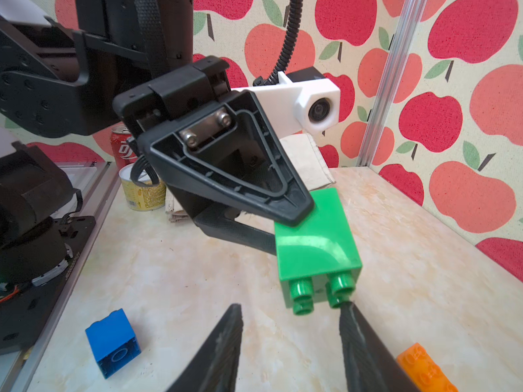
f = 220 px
How far forward is the blue lego brick at (110, 333), measured from the fingertips along where the gripper points?

around 7.3 centimetres

How far forward is the green square studded brick at (317, 251), measured from the fingertips along where the gripper points?

around 0.8 centimetres

Estimate how far the green square studded brick at (317, 251) sits to the left or right of the gripper tips.

1.1 centimetres to the right

wrist camera: gripper needs up or down to point at the blue lego brick at (110, 333)?

down

How far do I shift left or right to line up with the blue lego brick at (110, 333)?

17.9 centimetres to the left

